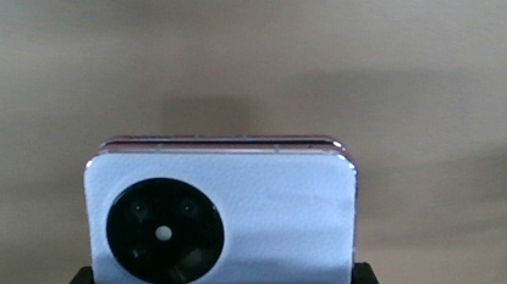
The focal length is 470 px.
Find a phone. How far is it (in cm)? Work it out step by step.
Pixel: (222, 235)
Edge pixels: (93, 266), (352, 266)
Size in pixels = 352 - 93 = 259 px
Physical size ~ 7.3 cm
Distance = focal length * physical size / size in pixels = 470 * 7.3 / 259 = 13.2 cm
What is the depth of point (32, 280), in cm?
24.2
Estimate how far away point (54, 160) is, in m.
0.22
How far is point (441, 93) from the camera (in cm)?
20.8
